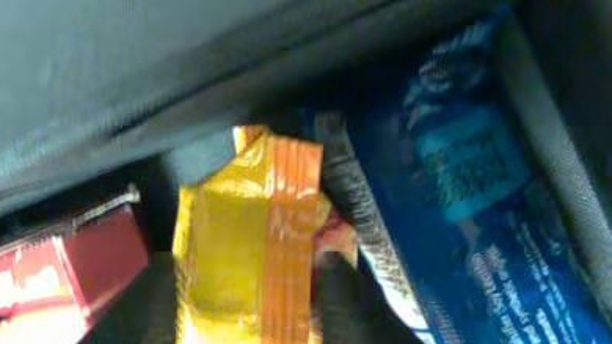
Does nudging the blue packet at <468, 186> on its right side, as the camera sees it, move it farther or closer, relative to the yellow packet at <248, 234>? closer
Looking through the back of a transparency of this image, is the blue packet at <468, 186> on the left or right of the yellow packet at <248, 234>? left
